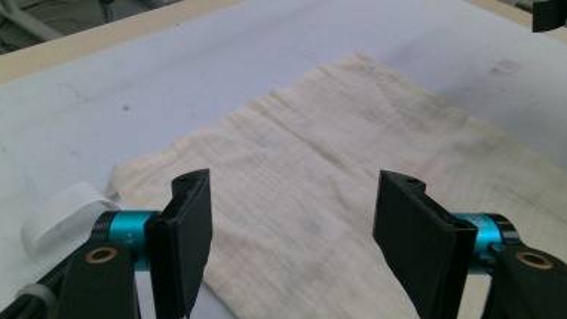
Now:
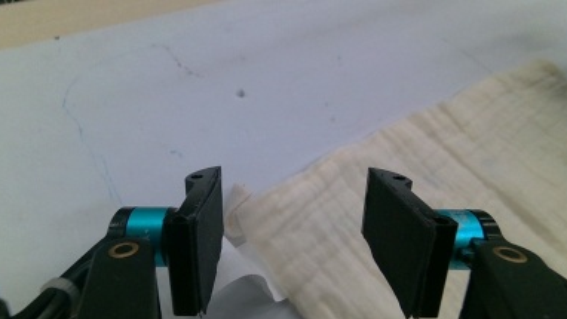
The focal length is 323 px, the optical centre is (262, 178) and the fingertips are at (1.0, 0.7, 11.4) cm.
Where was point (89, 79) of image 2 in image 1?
[9, 114]
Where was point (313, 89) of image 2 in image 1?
[179, 96]
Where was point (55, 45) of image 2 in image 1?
out of view
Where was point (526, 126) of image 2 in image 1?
[338, 98]
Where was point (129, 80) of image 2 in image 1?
[40, 111]
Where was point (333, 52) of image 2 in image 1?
[198, 69]
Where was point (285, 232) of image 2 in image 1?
[144, 185]
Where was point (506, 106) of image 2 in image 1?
[324, 86]
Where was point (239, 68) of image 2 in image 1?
[125, 91]
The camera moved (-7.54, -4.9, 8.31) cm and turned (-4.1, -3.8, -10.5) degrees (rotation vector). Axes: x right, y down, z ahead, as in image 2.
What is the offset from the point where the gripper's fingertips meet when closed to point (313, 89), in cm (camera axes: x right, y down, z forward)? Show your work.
In image 1: (179, 96)
Lens distortion: small
Without the rotation = (179, 96) rotated by (4.1, 3.8, 10.5) degrees = (218, 60)
Disparity in x = 218 − 313 = -95 px
Pixels from centre = 218 − 262 = -44 px
Depth = (focal length × move right − pixels from centre × move ahead) / disparity = (323 × (-7.54) − (-44) × 8.31) / (-95) = (-2435.42 − (-365.64)) / (-95) = -2069.78 / (-95) = 21.8 cm
Right of the camera = (x − centre x) × depth / focal length = (313 − 262) × 21.8 / 323 = 3.4 cm
Down from the camera = (y − centre y) × depth / focal length = (89 − 178) × 21.8 / 323 = -6.0 cm
Offset = (right, down, depth) − fingertips = (3.4, -6.0, 21.8) − (1.0, 0.7, 11.4) = (2.4, -6.7, 10.4) cm
If I closed now, would that point be between the fingertips? no
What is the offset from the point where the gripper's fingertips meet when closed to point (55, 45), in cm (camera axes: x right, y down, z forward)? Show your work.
In image 1: out of view, so can't triangulate
Estimated depth ≈ 20.0 cm
Right of the camera ≈ -13.0 cm
Down from the camera ≈ -8.3 cm
Offset = (right, down, depth) − fingertips = (-13.0, -8.3, 20.0) − (1.0, 0.7, 11.4) = (-14.0, -9.0, 8.6) cm
If I closed now, would that point be between the fingertips? no
